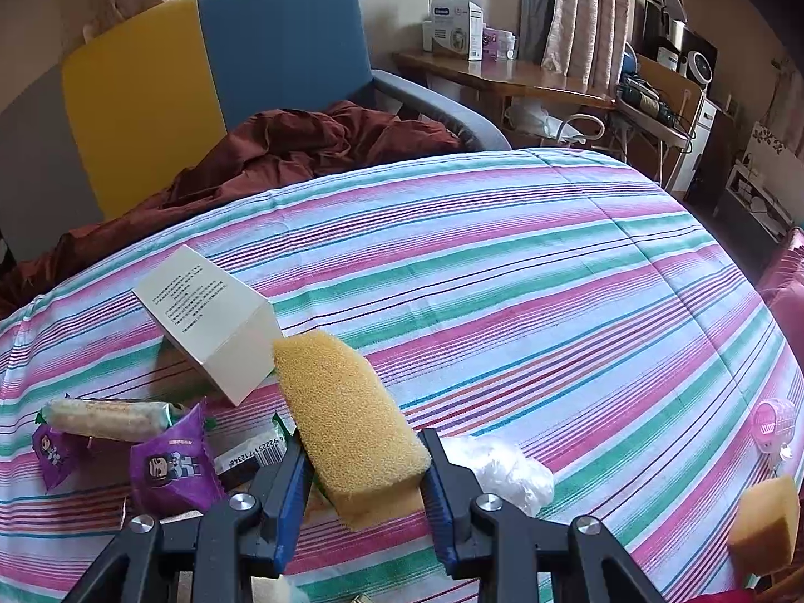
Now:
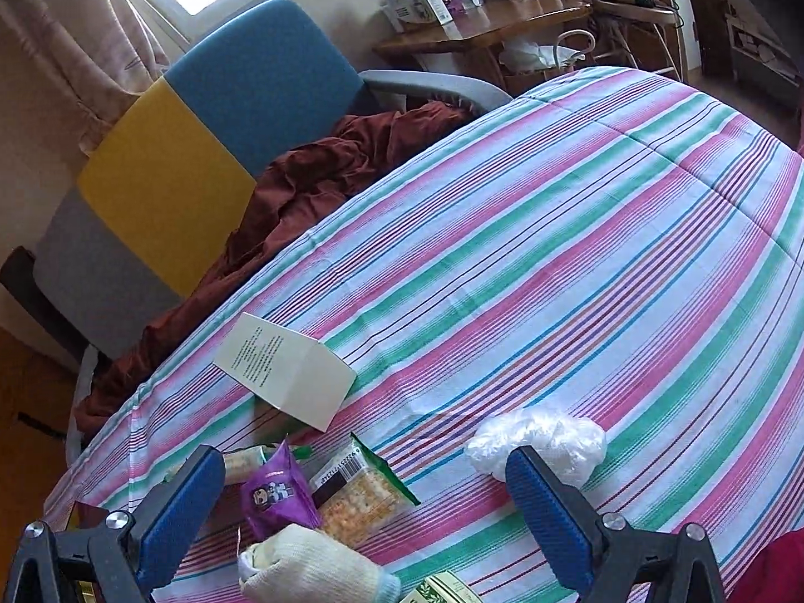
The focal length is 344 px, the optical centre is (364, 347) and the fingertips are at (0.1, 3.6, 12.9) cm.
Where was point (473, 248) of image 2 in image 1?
[444, 265]
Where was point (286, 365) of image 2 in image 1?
[222, 315]
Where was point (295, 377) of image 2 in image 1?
[232, 331]
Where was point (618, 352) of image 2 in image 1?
[567, 406]
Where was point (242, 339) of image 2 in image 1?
[174, 273]
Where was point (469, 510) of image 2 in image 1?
[397, 530]
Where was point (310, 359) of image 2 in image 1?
[253, 318]
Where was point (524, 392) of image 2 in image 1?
[471, 420]
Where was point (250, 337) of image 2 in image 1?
[184, 273]
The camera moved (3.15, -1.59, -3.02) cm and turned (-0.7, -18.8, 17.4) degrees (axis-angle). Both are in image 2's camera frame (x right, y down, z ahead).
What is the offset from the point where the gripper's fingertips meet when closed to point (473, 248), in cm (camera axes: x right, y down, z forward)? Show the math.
In image 1: (444, 265)
Lens distortion: too large to triangulate
Estimated depth ≈ 25.2 cm
Right of the camera ≈ 8.6 cm
Down from the camera ≈ -7.8 cm
From the fingertips = (right, down, depth) − fingertips = (8.6, -7.8, 25.2) − (0.1, 3.6, 12.9) = (8.5, -11.4, 12.3) cm
Between the fingers? no
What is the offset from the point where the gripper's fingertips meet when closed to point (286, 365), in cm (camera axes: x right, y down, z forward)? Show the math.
In image 1: (222, 315)
Lens distortion: too large to triangulate
Estimated depth ≈ 21.8 cm
Right of the camera ≈ -5.1 cm
Down from the camera ≈ 1.1 cm
From the fingertips = (right, down, depth) − fingertips = (-5.1, 1.1, 21.8) − (0.1, 3.6, 12.9) = (-5.2, -2.5, 8.9) cm
Between the fingers? no
